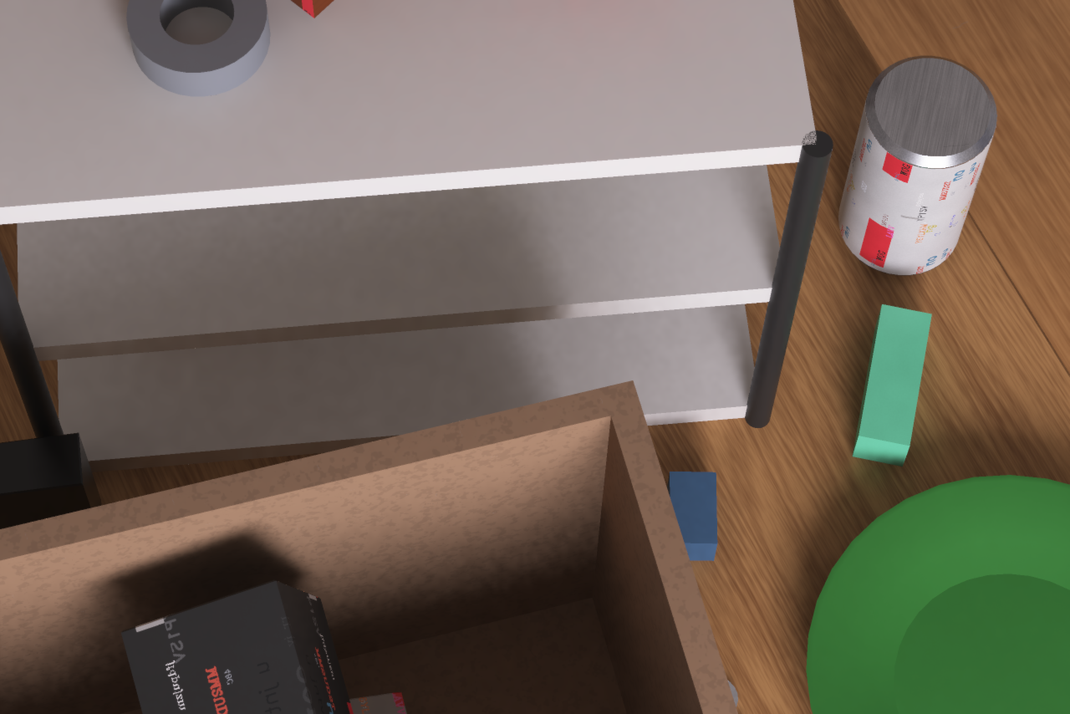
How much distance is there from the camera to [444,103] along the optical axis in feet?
3.721

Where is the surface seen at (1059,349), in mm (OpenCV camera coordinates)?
(417, -6, 2095)

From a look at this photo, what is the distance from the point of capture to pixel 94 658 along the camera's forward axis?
122.2cm

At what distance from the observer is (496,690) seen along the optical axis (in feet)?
4.281

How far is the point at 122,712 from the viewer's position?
1.296 m

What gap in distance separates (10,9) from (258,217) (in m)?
0.167

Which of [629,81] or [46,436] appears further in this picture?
[46,436]

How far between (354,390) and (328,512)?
22.4cm

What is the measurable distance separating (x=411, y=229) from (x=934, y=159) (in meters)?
0.264

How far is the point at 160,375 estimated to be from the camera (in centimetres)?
136.5

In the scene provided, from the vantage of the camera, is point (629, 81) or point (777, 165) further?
point (777, 165)

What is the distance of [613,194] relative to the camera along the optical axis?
49.87 inches

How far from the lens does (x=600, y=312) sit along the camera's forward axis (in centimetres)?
125.1

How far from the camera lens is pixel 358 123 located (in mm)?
1129

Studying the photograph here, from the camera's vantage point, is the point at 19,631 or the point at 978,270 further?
the point at 978,270

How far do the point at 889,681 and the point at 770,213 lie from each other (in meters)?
0.243

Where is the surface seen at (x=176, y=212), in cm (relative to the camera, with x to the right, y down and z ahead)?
(-17.1, -6.9, 125.8)

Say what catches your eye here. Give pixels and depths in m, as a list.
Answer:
- block [695,511]: 1.327 m
- can [915,164]: 1.308 m
